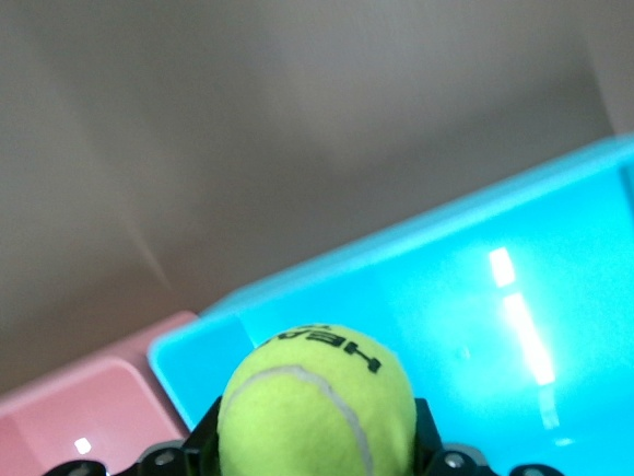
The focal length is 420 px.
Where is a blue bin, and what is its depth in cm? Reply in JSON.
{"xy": [536, 303], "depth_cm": 31.4}
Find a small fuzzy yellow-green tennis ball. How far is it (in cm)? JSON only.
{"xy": [317, 413], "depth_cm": 12.2}
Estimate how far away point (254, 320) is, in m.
0.330
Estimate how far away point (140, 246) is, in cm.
31.7
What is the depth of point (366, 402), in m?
0.127
